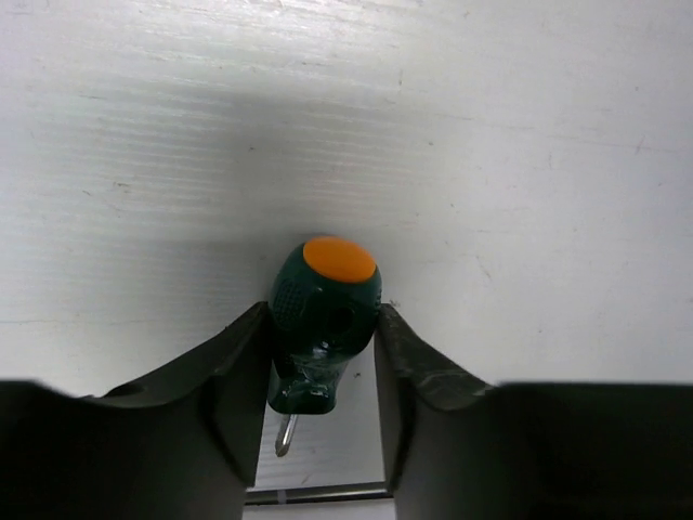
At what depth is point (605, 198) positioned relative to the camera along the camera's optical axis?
15.5 centimetres

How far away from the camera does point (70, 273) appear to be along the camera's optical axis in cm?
13.3

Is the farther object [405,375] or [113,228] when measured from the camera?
[113,228]

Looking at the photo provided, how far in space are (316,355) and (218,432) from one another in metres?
0.047

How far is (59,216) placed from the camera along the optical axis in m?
0.125

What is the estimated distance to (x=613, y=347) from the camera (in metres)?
0.191

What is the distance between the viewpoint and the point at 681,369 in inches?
8.14

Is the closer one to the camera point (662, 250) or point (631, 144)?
point (631, 144)

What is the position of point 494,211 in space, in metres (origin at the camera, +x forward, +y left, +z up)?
(0.149, -0.055, 0.018)

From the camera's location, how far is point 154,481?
0.061 m

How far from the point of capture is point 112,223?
0.128 metres

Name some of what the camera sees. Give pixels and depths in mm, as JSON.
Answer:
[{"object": "green-handled screwdriver", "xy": [325, 293], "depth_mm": 121}]

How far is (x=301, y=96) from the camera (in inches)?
4.79

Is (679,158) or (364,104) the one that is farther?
(679,158)

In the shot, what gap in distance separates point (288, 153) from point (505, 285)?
0.319ft

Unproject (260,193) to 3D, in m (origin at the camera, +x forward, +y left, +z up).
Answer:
(0.132, 0.024, 0.022)

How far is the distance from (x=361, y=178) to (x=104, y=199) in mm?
78

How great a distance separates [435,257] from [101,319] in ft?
0.385
